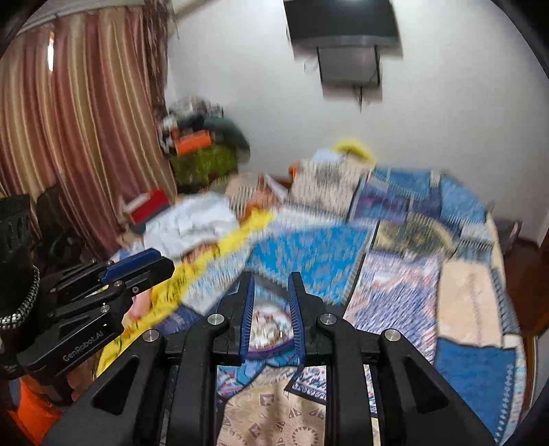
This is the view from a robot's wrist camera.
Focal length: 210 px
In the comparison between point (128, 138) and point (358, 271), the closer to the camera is point (358, 271).
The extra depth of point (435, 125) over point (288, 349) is 27.1 inches.
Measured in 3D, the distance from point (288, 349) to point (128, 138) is 75.4 inches.
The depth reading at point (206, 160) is 61.5 inches.
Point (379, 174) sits 28.8 inches from the camera.
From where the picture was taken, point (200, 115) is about 57.6 inches away.
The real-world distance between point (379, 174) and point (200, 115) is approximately 54.9 inches.
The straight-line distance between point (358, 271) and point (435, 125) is 52.9 inches.
